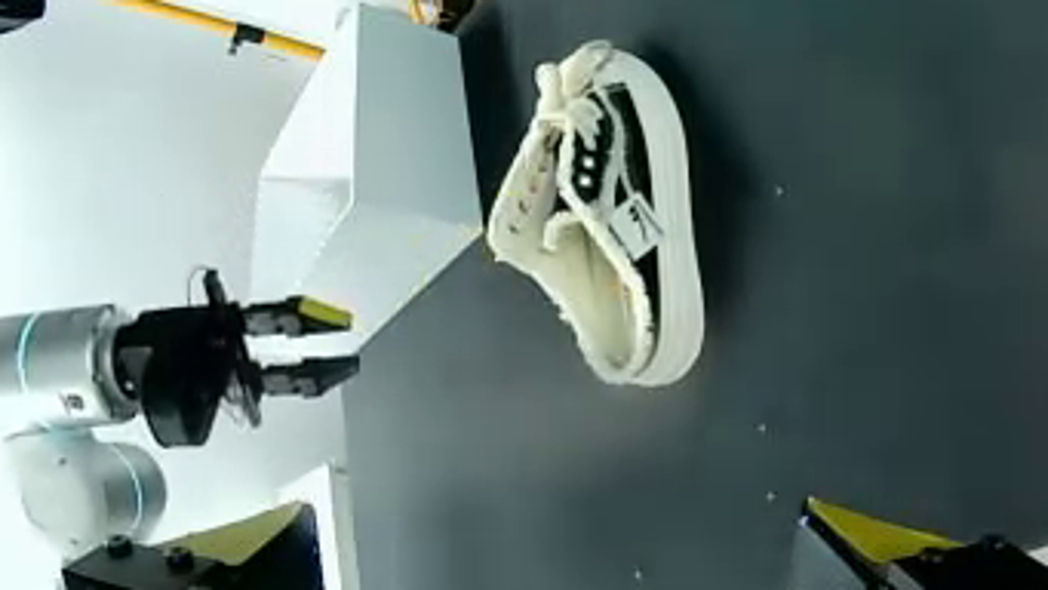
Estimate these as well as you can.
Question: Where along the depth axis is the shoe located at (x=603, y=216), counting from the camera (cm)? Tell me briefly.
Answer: The z-distance from the camera to the shoe located at (x=603, y=216) is 38.8 cm.

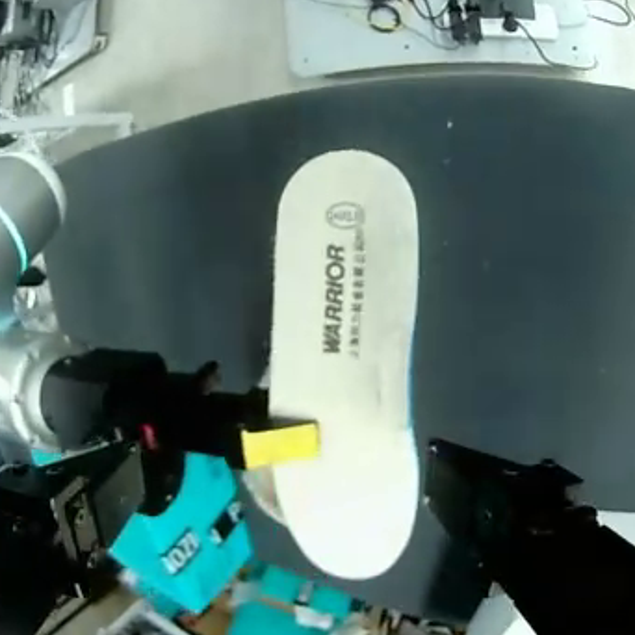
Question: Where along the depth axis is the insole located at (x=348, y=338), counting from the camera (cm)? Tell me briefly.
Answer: The z-distance from the camera to the insole located at (x=348, y=338) is 18.2 cm.

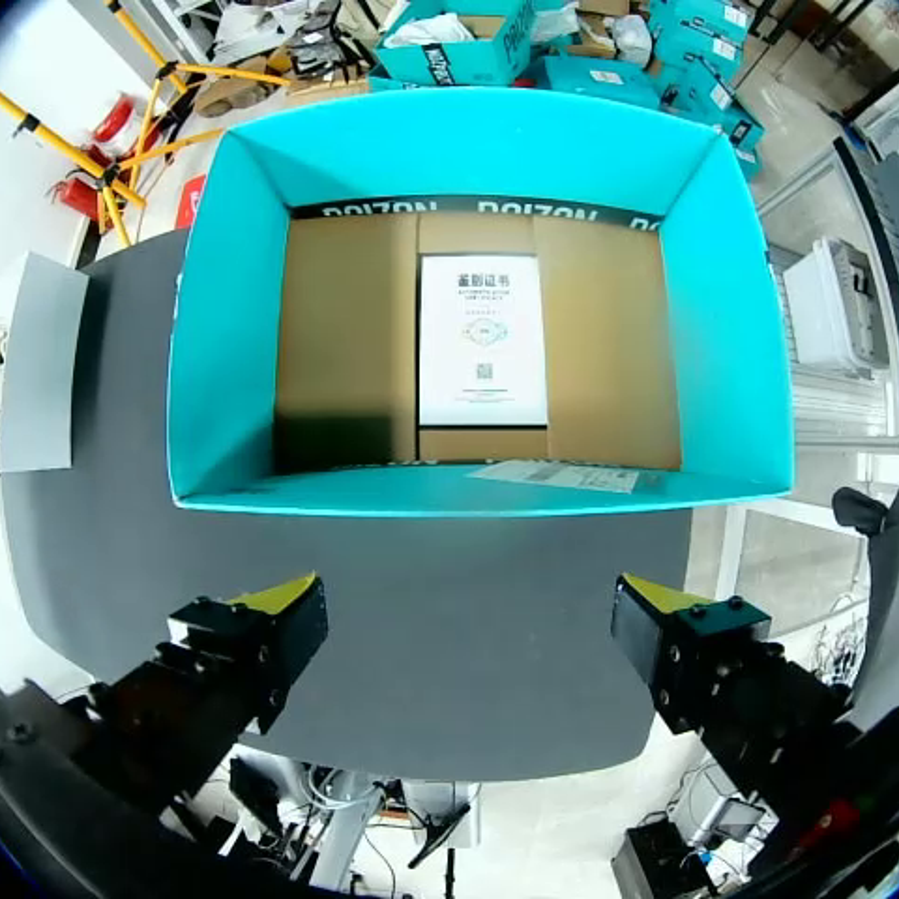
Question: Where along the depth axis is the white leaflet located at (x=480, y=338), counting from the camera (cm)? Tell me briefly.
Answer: The z-distance from the camera to the white leaflet located at (x=480, y=338) is 34.7 cm.

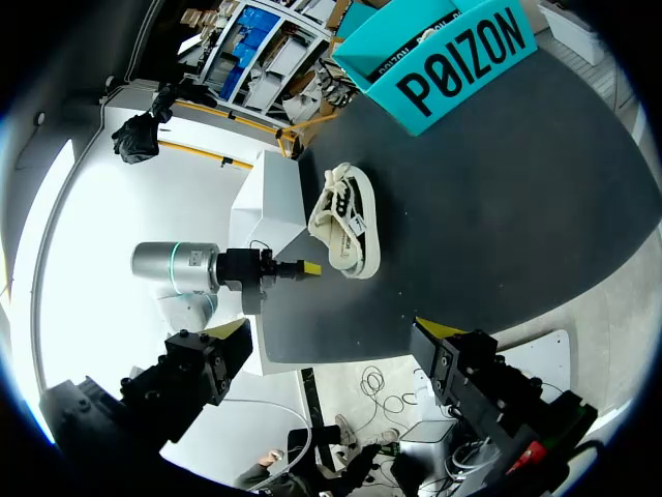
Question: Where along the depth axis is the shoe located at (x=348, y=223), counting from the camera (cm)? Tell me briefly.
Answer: The z-distance from the camera to the shoe located at (x=348, y=223) is 39.2 cm.

